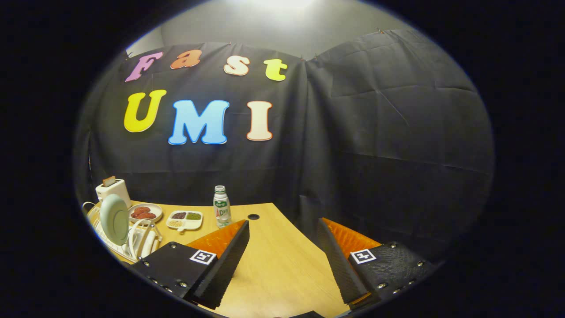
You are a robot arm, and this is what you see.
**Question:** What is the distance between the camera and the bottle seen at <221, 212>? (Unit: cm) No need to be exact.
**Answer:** 44 cm.

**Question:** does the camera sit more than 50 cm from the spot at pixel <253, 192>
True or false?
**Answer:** True.

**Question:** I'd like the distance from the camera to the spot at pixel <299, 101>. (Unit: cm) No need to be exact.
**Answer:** 98 cm.

